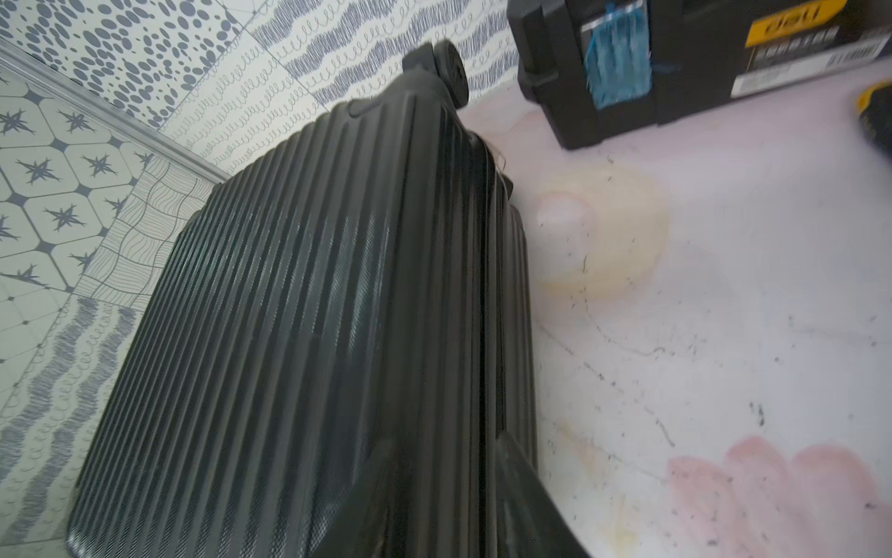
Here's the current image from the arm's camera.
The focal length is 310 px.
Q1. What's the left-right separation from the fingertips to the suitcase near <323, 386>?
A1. Left: 46 millimetres.

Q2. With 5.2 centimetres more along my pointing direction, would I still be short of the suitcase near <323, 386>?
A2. Nope.

